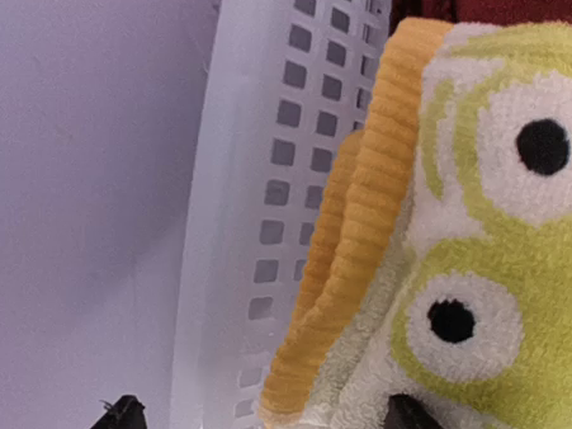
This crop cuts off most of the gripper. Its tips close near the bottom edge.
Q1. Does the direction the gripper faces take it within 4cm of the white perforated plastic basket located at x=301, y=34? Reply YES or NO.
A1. NO

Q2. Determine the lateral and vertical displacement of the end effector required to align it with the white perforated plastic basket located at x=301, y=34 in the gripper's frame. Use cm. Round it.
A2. right 1cm and up 8cm

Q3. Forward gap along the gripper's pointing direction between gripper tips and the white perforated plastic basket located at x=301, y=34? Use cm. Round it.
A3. 5cm

